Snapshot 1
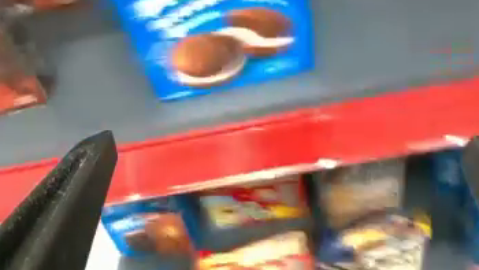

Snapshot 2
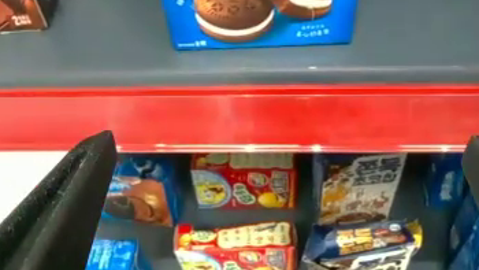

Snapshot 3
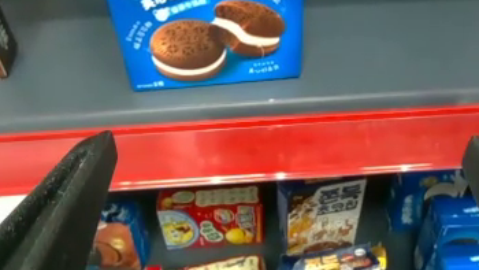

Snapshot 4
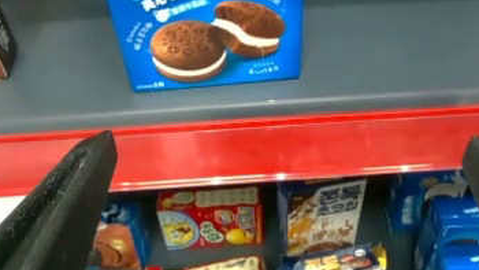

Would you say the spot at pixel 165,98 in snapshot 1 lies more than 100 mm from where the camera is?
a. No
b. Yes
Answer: b.
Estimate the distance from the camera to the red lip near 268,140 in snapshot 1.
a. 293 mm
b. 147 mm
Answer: a.
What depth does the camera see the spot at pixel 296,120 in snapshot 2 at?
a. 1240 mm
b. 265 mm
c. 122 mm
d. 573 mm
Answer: b.
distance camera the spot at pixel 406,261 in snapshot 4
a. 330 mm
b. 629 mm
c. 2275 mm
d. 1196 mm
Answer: b.
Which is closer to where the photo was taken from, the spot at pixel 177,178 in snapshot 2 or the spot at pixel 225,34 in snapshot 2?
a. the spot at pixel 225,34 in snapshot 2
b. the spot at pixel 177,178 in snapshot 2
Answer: a.
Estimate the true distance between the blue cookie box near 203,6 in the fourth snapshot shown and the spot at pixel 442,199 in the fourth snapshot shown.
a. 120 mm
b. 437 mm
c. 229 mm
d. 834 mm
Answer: b.
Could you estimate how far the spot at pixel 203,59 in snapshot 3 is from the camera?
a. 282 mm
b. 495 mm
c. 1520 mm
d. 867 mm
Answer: a.
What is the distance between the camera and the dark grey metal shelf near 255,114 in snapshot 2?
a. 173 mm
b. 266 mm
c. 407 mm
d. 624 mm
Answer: b.
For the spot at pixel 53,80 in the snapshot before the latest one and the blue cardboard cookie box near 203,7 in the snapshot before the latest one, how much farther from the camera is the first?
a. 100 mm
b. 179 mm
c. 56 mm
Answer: c.
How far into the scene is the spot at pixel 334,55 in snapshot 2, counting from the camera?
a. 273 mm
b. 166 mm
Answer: a.
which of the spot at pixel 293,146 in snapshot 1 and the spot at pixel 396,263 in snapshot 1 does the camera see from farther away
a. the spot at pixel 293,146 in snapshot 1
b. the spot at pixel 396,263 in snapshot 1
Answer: b.
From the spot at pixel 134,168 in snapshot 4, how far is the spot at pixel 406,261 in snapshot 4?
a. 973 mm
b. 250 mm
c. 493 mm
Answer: c.
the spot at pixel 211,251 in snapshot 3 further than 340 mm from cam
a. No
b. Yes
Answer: b.
